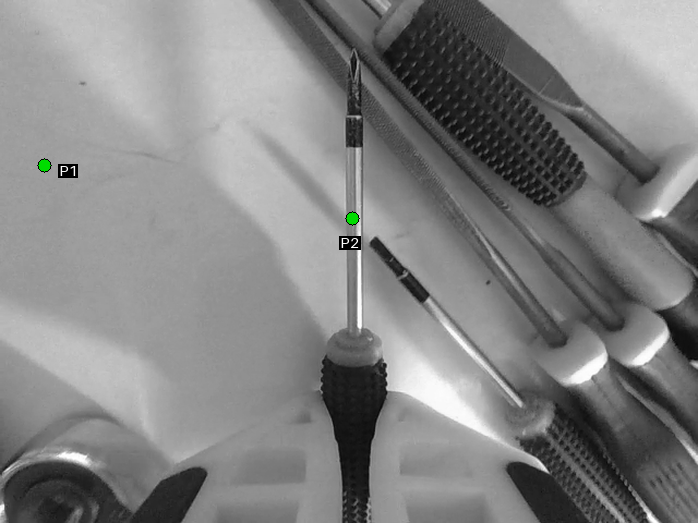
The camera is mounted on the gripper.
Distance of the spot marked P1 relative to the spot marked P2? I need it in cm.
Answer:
5.9
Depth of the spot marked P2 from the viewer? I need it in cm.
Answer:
8.2
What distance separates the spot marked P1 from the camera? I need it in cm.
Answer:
8.0
